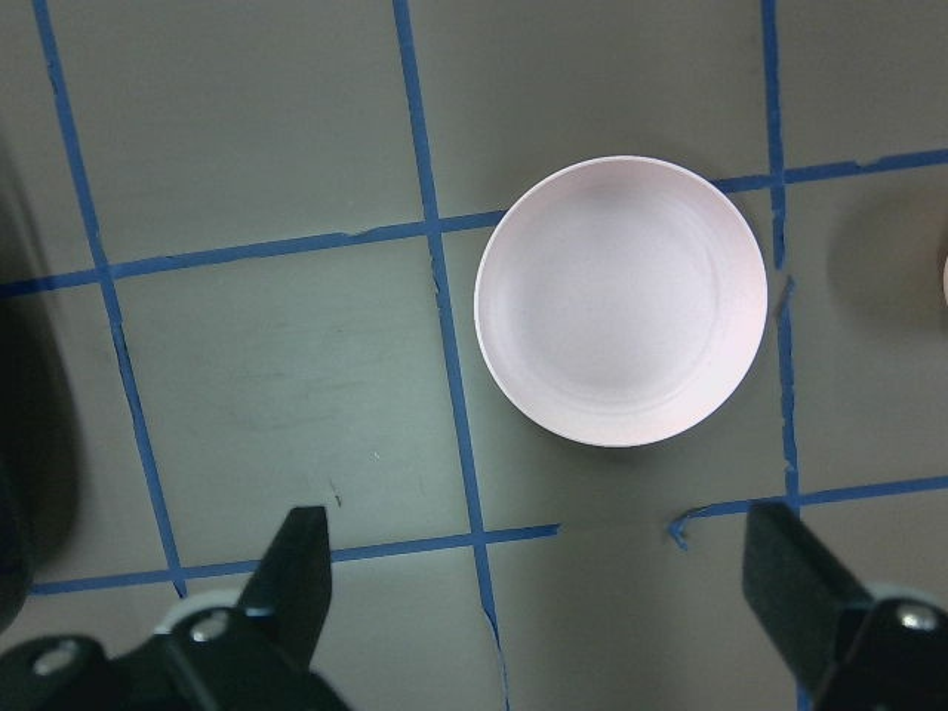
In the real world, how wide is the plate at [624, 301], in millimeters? 196 millimeters
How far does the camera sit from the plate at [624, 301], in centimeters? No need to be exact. 49 centimeters
